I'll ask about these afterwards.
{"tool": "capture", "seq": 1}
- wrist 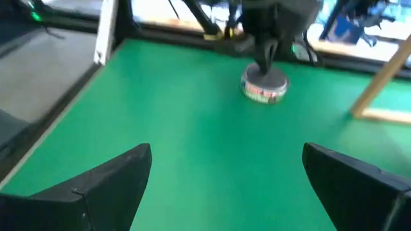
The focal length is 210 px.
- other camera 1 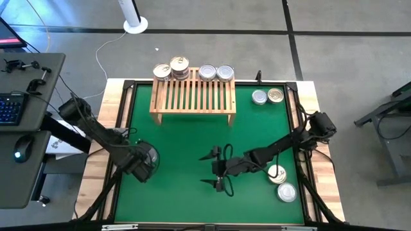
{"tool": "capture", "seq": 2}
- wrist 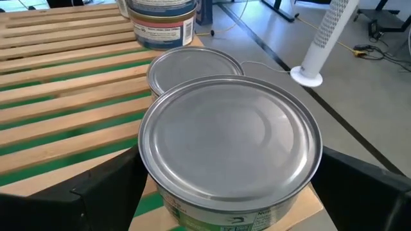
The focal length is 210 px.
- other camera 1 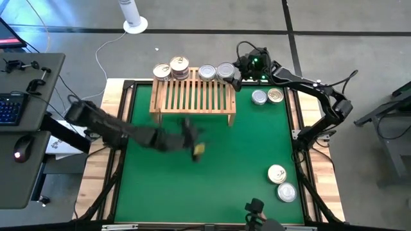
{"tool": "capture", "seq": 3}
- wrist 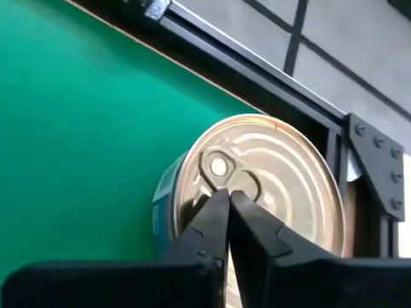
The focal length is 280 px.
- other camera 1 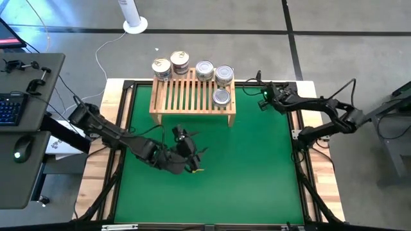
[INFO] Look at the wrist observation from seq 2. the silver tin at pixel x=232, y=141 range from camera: 9.1 centimetres
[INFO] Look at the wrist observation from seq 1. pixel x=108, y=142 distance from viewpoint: 27.0 centimetres
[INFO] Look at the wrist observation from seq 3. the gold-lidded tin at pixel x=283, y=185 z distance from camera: 12.8 centimetres
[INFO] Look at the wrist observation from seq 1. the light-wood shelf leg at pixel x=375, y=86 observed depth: 34.8 centimetres
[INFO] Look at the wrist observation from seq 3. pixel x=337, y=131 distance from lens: 20.1 centimetres
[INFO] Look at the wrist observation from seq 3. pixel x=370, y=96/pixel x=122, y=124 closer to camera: pixel x=122, y=124
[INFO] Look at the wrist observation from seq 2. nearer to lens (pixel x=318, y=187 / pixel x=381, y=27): pixel x=318, y=187
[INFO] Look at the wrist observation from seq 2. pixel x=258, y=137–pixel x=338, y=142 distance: 168.4 centimetres
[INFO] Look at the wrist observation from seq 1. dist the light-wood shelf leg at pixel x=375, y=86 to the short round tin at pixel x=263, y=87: 18.7 centimetres
